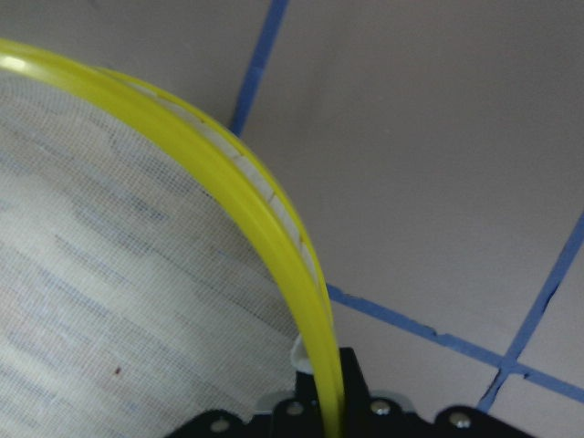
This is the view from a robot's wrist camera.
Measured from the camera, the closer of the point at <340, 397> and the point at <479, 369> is the point at <340, 397>.
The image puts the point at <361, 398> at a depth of 12 cm.
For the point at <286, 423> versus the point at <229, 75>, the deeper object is the point at <229, 75>.
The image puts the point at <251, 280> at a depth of 14 cm.
